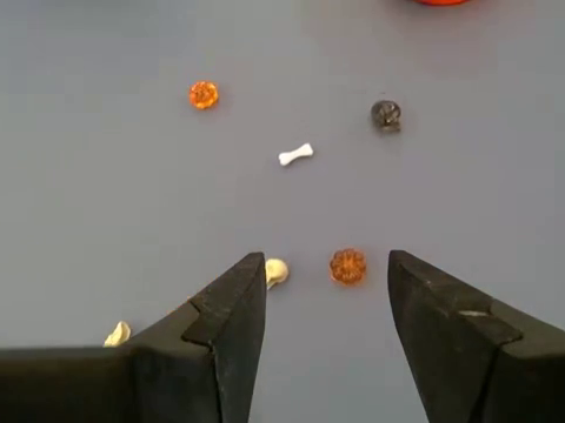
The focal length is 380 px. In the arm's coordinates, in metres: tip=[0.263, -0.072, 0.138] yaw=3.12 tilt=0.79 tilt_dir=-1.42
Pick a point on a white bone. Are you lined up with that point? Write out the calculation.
White bone: pixel (303, 152)
Going straight down, the gripper lands at: (344, 327)
Offset right in the picture ≈ -0.024 m
Offset up in the picture ≈ 0.122 m
Picture right, in the arm's axes = (cos(yaw), sin(yaw)) = (cos(3.12), sin(3.12)) = (-1.000, 0.022)
Picture up, in the arm's axes = (-sin(yaw), cos(yaw)) = (-0.022, -1.000)
Move = offset right * picture right + offset up * picture up = -0.024 * (-1.000, 0.022) + 0.122 * (-0.022, -1.000) = (0.021, -0.123) m
New position = tip + move = (0.263, -0.072) + (0.021, -0.123) = (0.284, -0.195) m
Distance to move = sqrt(0.021^2 + (-0.123)^2) = 0.125 m
Lined up (within 0.02 m)? 0.125 >= 0.02, so no
